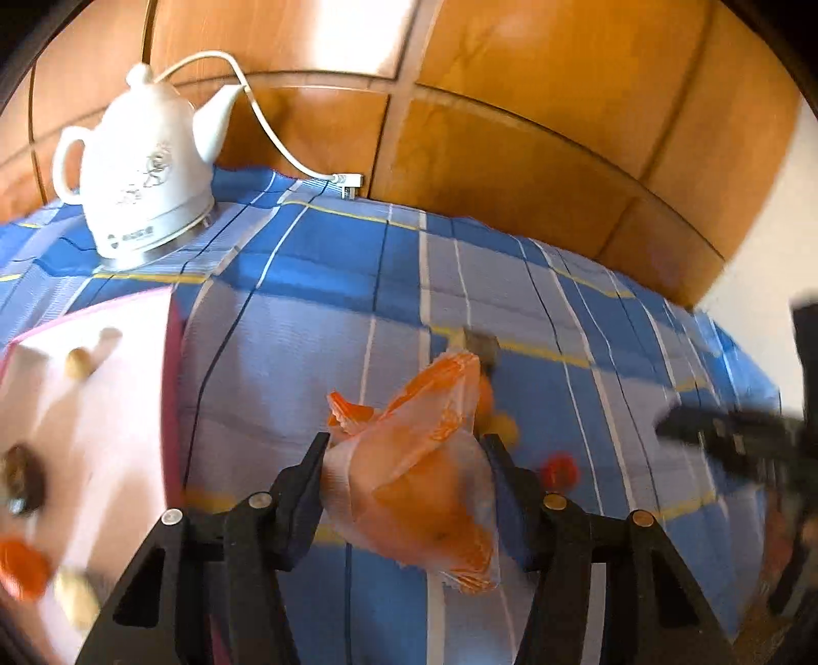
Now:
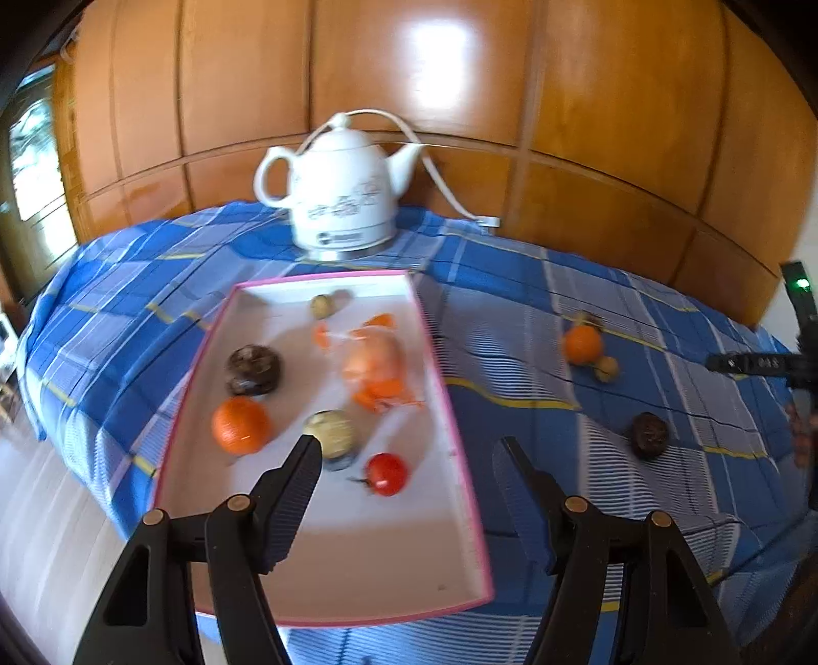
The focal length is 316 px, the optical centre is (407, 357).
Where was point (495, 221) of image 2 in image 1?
[355, 180]
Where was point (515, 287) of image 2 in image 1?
[361, 283]
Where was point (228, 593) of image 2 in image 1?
on the gripper
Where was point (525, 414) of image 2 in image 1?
[338, 552]
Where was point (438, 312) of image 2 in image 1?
[218, 355]
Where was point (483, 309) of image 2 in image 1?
[295, 336]
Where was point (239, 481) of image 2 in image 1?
out of view
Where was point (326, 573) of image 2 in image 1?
out of view
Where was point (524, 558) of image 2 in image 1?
out of view
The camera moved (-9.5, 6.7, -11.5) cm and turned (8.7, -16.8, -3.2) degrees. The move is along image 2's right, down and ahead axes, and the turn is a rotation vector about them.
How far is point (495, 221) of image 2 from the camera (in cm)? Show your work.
Match in image 1: (355, 180)
Lens distortion: too large to triangulate
Depth by eye ≈ 49.2 cm
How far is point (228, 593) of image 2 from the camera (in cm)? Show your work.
Match in image 1: it moves with the camera, so can't triangulate
Depth by eye ≈ 4.1 cm
